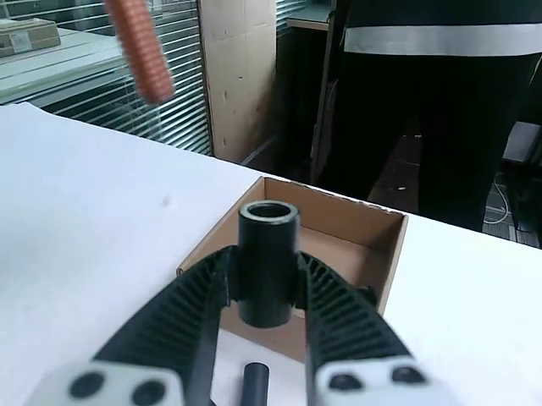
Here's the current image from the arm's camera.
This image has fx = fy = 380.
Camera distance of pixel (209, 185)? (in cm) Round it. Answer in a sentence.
Pixel (209, 185) lies at roughly 47 centimetres from the camera.
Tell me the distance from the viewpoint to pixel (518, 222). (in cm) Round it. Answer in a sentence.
Pixel (518, 222) is at a depth of 146 centimetres.
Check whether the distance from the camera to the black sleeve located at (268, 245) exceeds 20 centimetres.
no
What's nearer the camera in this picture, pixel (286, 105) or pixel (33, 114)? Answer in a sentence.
Between pixel (286, 105) and pixel (33, 114), the one that comes first in depth is pixel (33, 114).
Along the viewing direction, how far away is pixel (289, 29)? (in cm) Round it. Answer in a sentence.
The distance from the camera to pixel (289, 29) comes out to 138 centimetres.
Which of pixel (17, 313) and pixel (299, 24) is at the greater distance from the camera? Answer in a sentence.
Looking at pixel (17, 313) and pixel (299, 24), the one further back is pixel (299, 24).
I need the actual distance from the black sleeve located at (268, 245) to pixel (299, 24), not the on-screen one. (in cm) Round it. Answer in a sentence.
The Euclidean distance from the black sleeve located at (268, 245) to pixel (299, 24) measures 141 centimetres.
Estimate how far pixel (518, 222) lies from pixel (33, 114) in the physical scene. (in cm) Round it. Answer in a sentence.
The distance separating pixel (33, 114) and pixel (518, 222) is roughly 157 centimetres.
